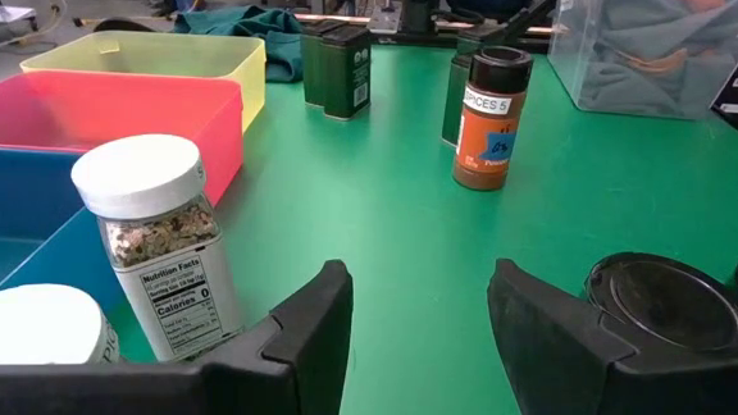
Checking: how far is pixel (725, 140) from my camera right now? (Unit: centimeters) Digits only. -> 41.3
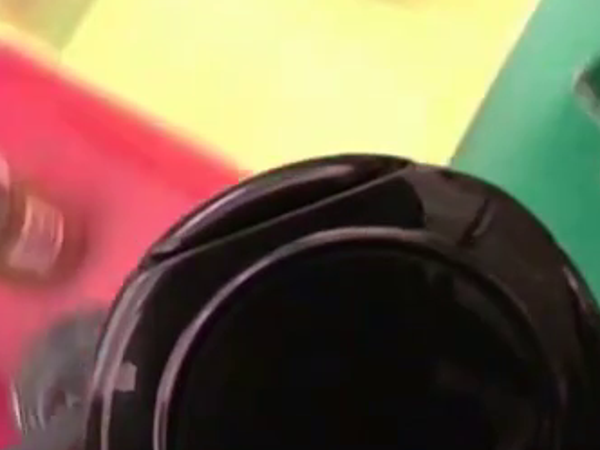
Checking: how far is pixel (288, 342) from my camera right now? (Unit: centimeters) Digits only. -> 6.1
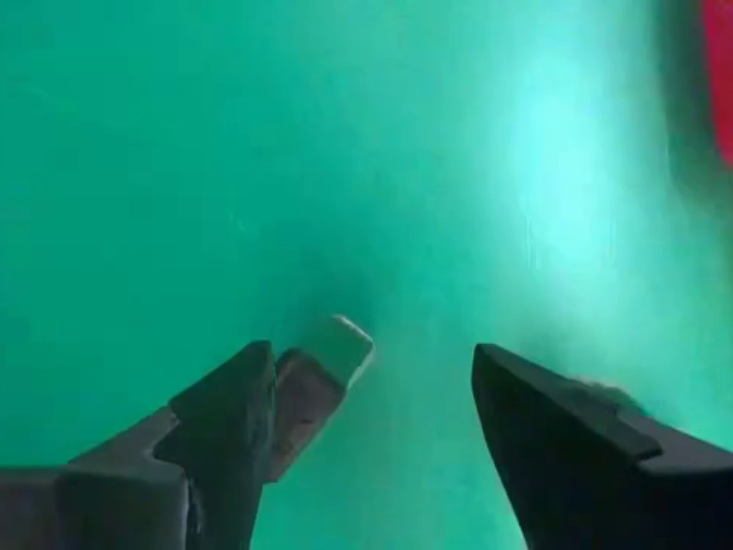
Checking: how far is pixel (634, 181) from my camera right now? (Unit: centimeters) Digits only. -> 25.0
